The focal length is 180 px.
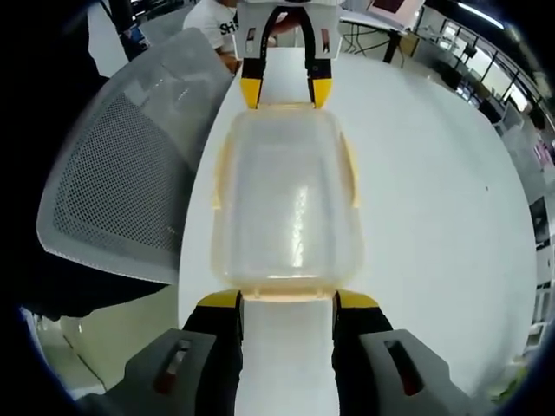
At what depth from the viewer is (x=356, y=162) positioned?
0.234m

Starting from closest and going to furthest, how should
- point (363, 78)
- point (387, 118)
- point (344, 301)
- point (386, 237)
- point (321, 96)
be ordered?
point (344, 301), point (321, 96), point (386, 237), point (387, 118), point (363, 78)

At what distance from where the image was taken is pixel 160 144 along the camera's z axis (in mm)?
209

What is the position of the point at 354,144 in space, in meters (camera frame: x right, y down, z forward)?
(0.103, -0.098, 0.247)

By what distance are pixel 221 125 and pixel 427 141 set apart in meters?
0.383

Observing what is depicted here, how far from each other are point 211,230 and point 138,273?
10.1cm

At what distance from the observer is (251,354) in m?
0.150

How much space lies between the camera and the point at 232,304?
8.6 centimetres

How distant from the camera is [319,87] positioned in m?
0.154

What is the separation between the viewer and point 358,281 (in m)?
0.179

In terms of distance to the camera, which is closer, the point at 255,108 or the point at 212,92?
the point at 255,108

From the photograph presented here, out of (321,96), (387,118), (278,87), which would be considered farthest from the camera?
(278,87)

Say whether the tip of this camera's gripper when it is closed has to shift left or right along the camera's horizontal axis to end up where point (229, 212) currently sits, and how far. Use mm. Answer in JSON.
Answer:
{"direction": "left", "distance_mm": 68}

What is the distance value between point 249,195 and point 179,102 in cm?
22.2

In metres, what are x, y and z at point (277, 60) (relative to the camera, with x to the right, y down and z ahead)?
(-0.018, -0.394, 0.363)

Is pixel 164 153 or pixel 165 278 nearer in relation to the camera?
pixel 165 278

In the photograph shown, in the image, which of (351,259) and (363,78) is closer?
(351,259)

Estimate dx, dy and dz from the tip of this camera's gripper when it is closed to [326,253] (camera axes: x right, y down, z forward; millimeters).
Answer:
(28, -14, 42)

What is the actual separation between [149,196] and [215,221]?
0.336ft

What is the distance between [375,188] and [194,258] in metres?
0.241

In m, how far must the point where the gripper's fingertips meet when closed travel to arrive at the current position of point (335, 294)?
0.032

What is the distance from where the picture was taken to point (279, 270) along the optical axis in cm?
16.1

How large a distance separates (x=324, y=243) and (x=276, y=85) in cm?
31.7

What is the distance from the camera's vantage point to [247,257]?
0.167 m

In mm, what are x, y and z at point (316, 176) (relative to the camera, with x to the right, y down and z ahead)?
(35, -37, 195)

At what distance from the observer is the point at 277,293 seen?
0.364 ft

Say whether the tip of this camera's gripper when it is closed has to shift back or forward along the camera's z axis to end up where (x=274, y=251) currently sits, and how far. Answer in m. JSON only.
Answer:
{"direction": "forward", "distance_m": 0.041}
